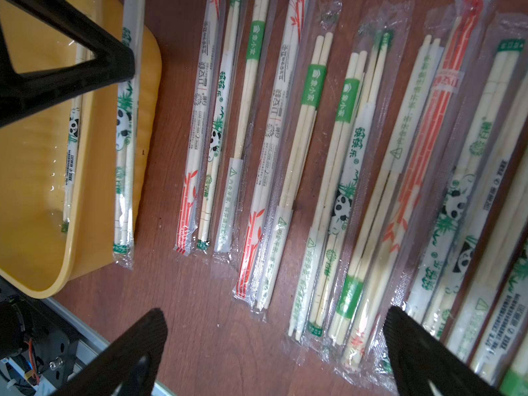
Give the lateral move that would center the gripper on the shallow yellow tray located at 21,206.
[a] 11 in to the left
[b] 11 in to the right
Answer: a
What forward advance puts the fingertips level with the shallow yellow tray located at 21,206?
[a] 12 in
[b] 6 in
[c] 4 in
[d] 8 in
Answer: b
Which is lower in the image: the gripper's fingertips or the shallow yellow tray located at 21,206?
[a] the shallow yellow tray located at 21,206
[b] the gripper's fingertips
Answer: b
